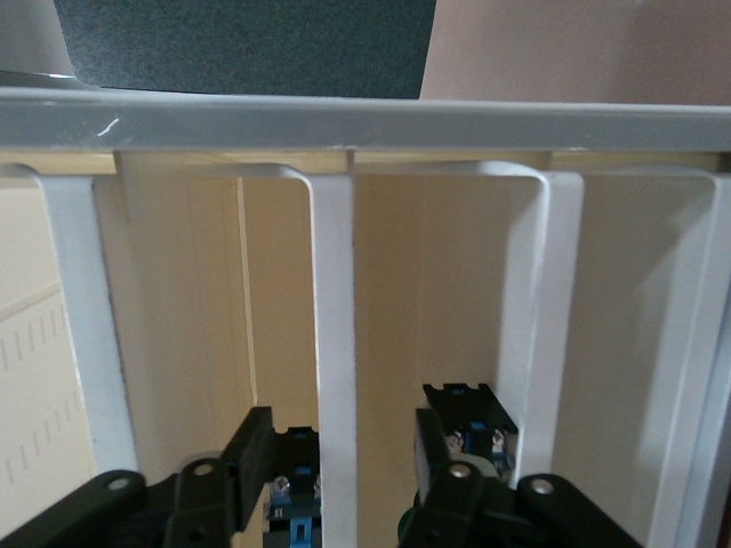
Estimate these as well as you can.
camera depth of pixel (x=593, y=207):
6.3 in.
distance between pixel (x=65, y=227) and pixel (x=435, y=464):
4.5 in.
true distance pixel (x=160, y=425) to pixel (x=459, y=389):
4.5 in.
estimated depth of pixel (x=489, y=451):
6.5 in.
